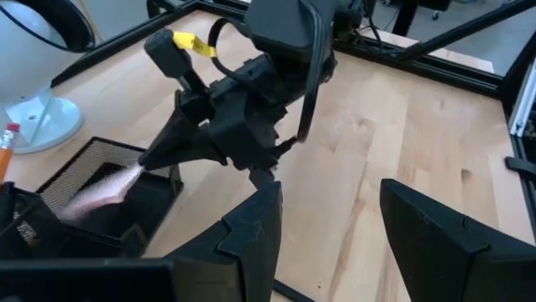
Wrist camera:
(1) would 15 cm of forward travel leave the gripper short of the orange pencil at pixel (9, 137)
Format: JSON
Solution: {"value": false}
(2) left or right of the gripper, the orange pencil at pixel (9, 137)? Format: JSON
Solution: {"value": "left"}
